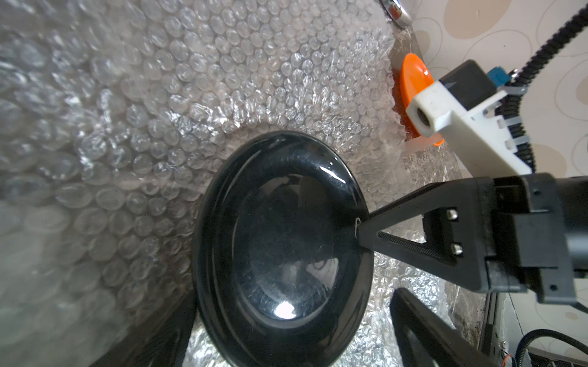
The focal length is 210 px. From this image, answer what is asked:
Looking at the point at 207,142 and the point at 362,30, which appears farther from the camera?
the point at 362,30

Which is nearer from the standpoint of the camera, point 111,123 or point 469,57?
point 111,123

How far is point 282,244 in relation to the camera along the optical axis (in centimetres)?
14.0

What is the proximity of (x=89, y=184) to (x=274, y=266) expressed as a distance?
0.341 ft

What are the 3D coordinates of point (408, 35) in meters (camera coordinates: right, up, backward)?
(0.232, 0.276, -0.409)

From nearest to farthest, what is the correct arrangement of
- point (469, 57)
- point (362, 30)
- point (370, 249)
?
point (370, 249) → point (362, 30) → point (469, 57)

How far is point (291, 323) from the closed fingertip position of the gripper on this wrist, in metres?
0.053

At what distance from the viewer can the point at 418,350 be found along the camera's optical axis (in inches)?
3.16

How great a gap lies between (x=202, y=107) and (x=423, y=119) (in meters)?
0.168

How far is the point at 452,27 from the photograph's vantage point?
0.449 meters

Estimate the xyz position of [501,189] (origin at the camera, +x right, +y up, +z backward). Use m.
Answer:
(0.130, -0.004, -0.127)

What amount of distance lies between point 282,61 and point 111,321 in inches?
7.70

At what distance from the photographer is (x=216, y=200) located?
0.113 meters

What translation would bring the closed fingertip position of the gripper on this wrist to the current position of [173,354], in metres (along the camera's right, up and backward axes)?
(-0.047, -0.013, 0.014)

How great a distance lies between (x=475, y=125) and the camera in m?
0.143

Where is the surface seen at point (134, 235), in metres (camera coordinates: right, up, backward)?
(-0.076, -0.024, -0.100)

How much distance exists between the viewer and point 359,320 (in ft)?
0.503

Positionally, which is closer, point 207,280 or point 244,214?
point 207,280

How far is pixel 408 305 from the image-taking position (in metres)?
0.081

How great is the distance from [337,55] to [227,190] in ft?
0.676

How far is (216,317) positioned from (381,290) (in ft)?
0.567

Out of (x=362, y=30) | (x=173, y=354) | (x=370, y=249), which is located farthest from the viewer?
(x=362, y=30)

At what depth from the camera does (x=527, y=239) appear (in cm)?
11.0

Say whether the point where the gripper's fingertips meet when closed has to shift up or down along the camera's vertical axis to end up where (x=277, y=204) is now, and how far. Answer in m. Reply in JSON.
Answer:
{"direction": "up", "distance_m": 0.037}

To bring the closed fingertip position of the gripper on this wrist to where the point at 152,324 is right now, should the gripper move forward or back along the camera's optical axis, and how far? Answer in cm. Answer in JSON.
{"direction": "back", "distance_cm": 2.4}

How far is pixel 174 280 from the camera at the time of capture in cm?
10.6

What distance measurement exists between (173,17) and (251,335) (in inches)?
7.34
